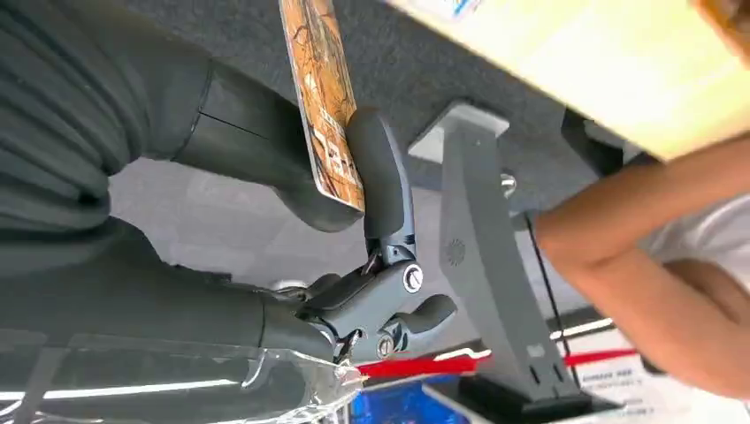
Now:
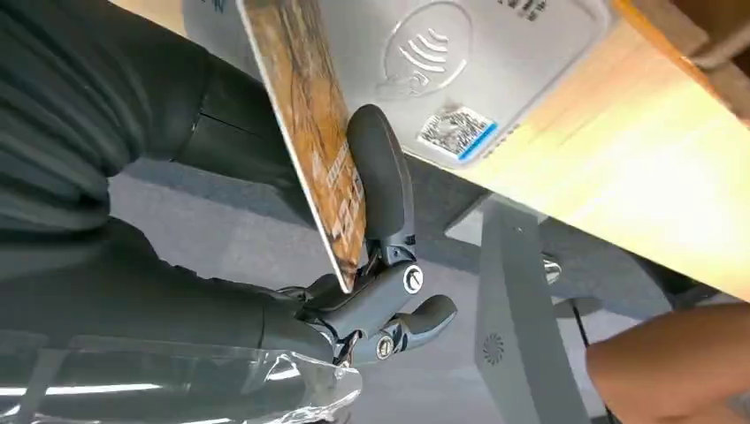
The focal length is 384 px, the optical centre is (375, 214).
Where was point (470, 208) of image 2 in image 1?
[431, 125]
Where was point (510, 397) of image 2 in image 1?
[472, 290]
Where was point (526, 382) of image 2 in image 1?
[486, 276]
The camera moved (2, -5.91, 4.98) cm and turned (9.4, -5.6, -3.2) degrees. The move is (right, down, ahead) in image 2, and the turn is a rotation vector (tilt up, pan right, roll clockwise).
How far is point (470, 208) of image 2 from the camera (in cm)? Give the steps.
Same point in image 1: (431, 125)
Lens distortion: small
Corrected for the turn = (431, 125) rotated by (-9.4, 5.6, 3.2) degrees = (471, 193)
Parallax in y = 193 - 208 = -15 px
Pixels from centre = 193 - 214 = -21 px
Depth = (focal length * move down - pixels from centre * move ahead) / parallax = (384 * (-5.91) - (-21) * 4.98) / (-15) = (-2269.44 - (-104.58)) / (-15) = -2164.86 / (-15) = 144.3 cm
